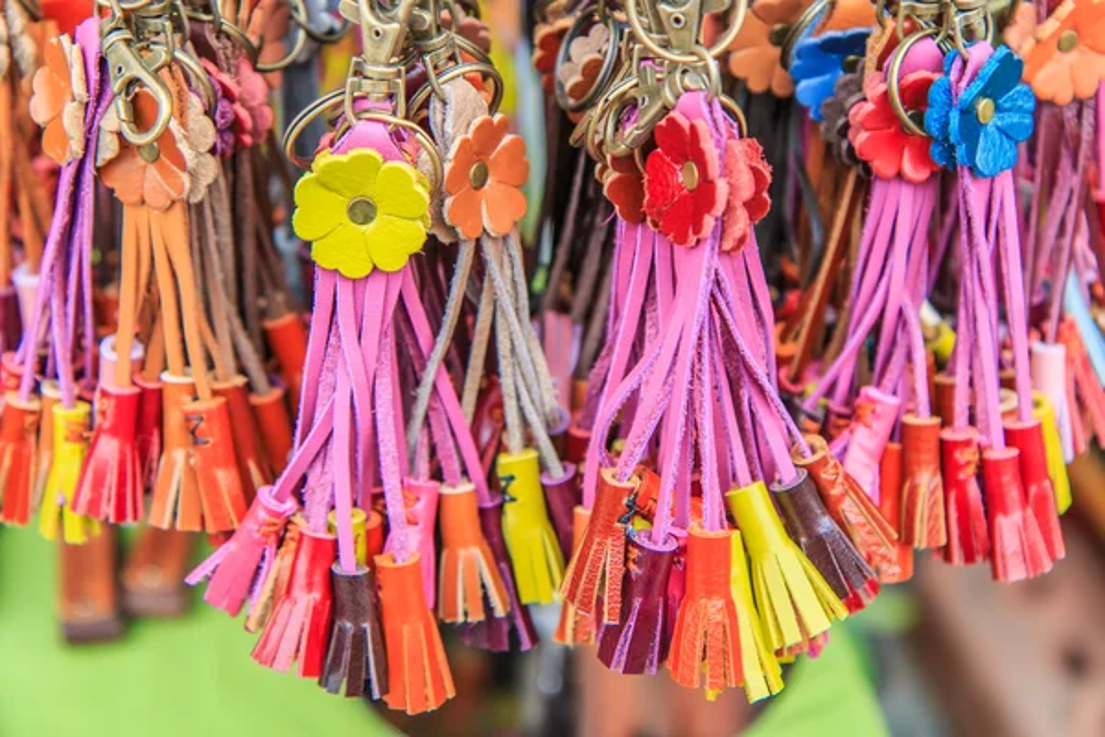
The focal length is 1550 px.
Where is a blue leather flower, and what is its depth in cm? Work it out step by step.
Position in the image: (980, 115)
Opposite edges: (949, 168), (1011, 52)
Apparent span = √((1011 - 949)² + (168 - 52)²) = 132 px
True span ≈ 3.0 cm
Distance = focal length · true span / apparent span = 1550 · 3.0 / 132 = 35.2 cm
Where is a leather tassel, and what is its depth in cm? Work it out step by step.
Position in the image: (752, 632)
Opposite edges: (733, 531), (765, 697)
Apparent span = √((765 - 733)² + (697 - 531)²) = 169 px
True span ≈ 3.8 cm
Distance = focal length · true span / apparent span = 1550 · 3.8 / 169 = 34.9 cm
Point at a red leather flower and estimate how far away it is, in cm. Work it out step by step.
Position in the image: (684, 181)
Opposite edges: (678, 113), (687, 245)
Apparent span = √((687 - 678)² + (245 - 113)²) = 132 px
True span ≈ 2.8 cm
Distance = focal length · true span / apparent span = 1550 · 2.8 / 132 = 32.9 cm
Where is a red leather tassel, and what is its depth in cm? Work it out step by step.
Position in the image: (411, 640)
Opposite edges: (391, 553), (424, 712)
Apparent span = √((424 - 391)² + (712 - 553)²) = 162 px
True span ≈ 3.8 cm
Distance = focal length · true span / apparent span = 1550 · 3.8 / 162 = 36.4 cm
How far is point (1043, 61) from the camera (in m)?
0.379
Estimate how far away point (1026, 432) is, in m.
0.387
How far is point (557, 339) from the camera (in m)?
0.420
